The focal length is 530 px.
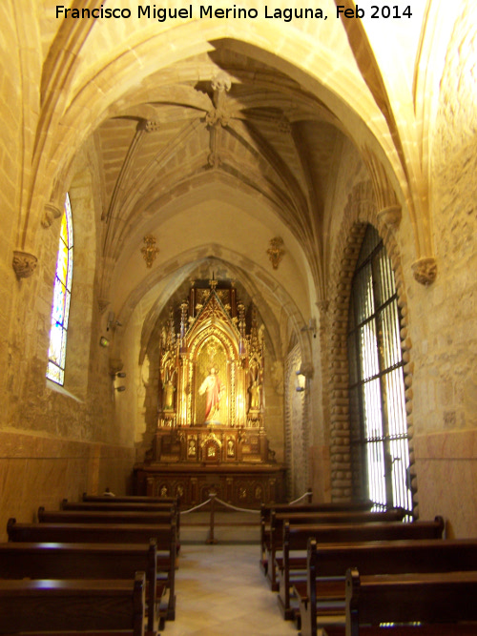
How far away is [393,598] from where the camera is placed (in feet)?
8.86

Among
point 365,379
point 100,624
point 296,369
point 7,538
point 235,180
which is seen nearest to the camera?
point 100,624

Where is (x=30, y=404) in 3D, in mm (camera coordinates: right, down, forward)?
(-2612, 1088, 6633)

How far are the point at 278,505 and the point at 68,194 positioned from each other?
669 centimetres

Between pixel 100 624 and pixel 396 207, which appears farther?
pixel 396 207

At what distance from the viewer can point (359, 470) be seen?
9.84 metres

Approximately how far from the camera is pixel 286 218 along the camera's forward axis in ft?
37.6

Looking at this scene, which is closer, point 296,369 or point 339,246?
point 339,246

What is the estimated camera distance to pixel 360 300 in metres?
10.0

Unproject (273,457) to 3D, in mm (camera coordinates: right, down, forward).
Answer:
(1077, 4309, 16375)

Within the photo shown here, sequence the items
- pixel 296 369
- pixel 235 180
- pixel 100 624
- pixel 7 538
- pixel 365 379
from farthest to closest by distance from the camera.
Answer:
pixel 296 369 > pixel 235 180 > pixel 365 379 > pixel 7 538 > pixel 100 624

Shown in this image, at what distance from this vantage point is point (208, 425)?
1612 centimetres

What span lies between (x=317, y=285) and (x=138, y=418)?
8689mm

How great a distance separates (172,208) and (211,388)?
21.3ft

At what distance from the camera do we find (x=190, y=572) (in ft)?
23.1

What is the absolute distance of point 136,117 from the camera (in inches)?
376

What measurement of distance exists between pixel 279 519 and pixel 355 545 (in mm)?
2275

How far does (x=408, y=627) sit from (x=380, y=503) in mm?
5818

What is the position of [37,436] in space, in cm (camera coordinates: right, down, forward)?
(-260, 153, 685)

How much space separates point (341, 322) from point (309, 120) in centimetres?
389

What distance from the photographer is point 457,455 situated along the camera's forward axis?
5090mm

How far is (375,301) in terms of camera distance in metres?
9.07

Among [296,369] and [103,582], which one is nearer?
[103,582]
